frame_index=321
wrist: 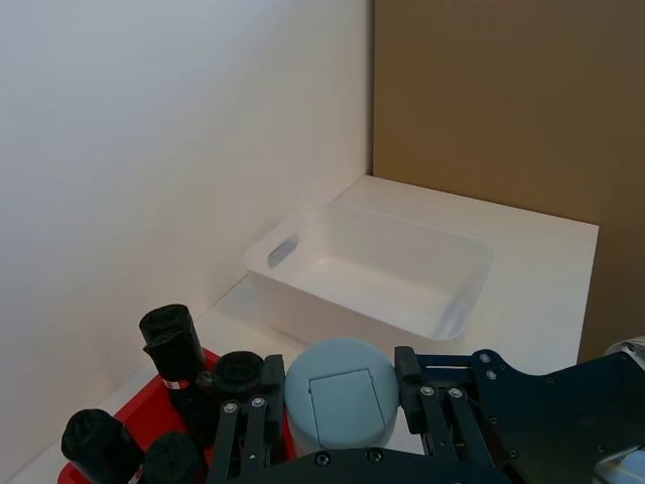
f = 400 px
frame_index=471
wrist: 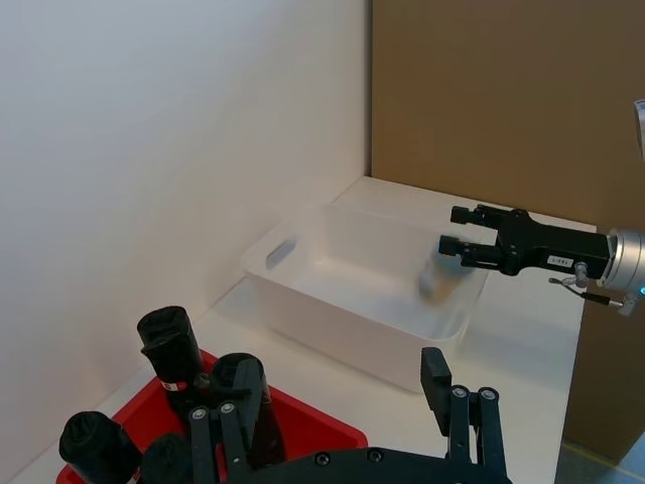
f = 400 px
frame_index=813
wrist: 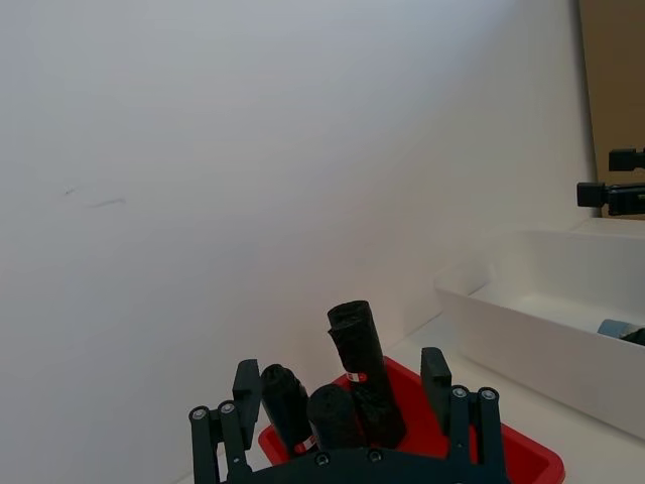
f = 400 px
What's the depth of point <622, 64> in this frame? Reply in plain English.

Its depth is about 27.9 in.

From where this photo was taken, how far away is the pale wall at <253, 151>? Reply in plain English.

The camera is 19.5 in from the pale wall at <253, 151>.

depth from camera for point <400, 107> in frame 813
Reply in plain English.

Somewhere near 23.3 in.

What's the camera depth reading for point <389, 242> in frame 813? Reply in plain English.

Depth: 23.8 in.

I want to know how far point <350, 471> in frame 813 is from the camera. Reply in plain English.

4.7 in, roughly.

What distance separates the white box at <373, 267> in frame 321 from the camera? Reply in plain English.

I'd say 26.0 in.

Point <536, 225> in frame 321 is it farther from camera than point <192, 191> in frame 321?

Yep.

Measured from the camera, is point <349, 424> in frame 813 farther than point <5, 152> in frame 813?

Nope.

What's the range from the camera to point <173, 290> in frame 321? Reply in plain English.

The camera is 21.8 in from point <173, 290> in frame 321.

